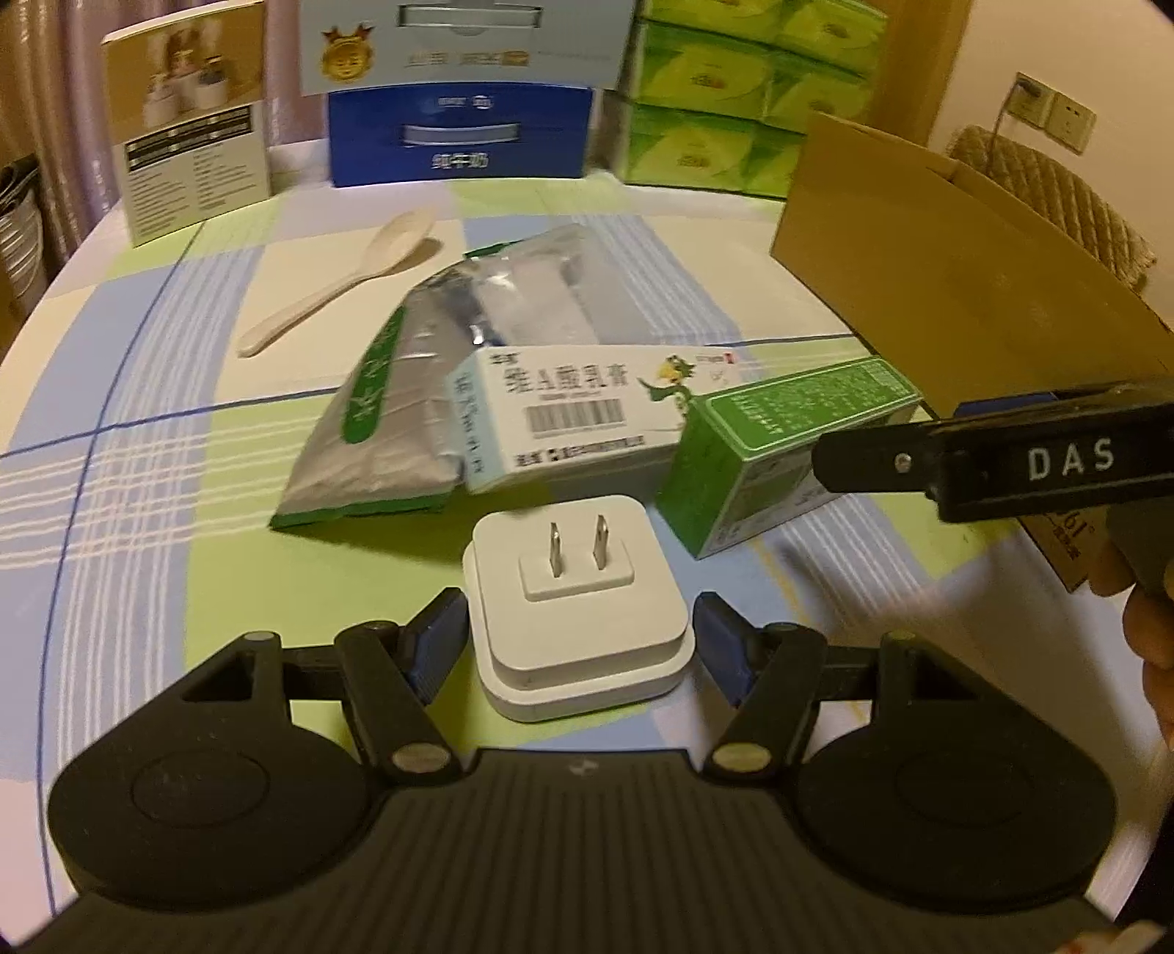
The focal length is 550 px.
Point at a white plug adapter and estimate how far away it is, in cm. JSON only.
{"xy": [579, 609], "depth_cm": 13.7}
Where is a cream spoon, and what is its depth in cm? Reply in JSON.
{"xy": [338, 287], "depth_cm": 27.7}
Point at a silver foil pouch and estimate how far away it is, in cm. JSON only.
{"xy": [396, 425], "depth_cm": 17.5}
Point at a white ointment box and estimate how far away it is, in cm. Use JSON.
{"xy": [579, 410], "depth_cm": 16.6}
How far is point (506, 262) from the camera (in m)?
0.231
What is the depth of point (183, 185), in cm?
29.6
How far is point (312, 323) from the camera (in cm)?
25.9
